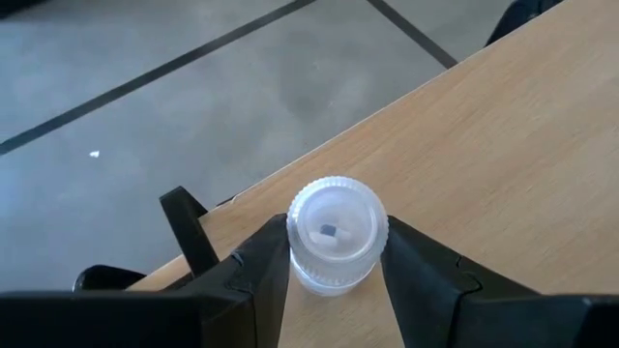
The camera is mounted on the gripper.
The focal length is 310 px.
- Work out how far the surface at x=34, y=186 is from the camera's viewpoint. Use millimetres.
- 1309 millimetres
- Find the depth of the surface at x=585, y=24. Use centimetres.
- 19.9 centimetres
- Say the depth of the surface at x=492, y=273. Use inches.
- 2.6 inches
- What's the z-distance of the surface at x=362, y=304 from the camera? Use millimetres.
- 137 millimetres
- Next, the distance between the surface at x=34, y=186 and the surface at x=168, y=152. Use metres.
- 0.578 metres
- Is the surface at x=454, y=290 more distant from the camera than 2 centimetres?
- yes
